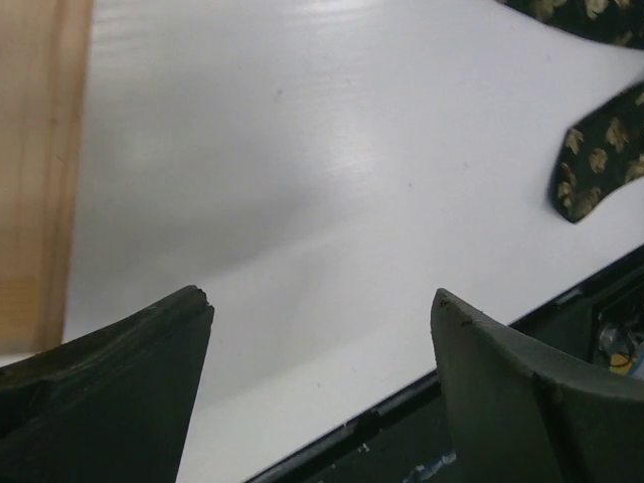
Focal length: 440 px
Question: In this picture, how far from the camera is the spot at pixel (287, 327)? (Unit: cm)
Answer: 22.3 cm.

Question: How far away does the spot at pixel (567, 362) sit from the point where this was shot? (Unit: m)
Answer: 0.083 m.

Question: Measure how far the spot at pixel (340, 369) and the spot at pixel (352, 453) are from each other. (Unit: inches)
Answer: 2.7 in.

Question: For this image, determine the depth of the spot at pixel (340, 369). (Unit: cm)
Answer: 25.2 cm.

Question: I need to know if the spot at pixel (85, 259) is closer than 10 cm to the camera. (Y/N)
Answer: N.

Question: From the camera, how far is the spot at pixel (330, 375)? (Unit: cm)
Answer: 24.9 cm.

